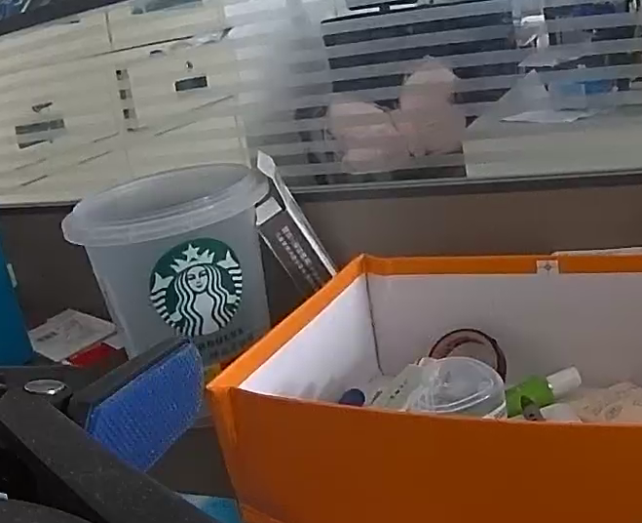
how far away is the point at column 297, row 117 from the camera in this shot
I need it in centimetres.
~65.1 cm
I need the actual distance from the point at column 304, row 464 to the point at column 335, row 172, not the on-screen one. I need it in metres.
~0.335 m
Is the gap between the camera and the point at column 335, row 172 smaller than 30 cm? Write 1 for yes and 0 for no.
0
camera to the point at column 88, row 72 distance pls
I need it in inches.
~29.2 in
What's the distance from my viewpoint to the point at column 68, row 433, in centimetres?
~8.2 cm
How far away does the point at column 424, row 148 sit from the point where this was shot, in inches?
~24.1 in
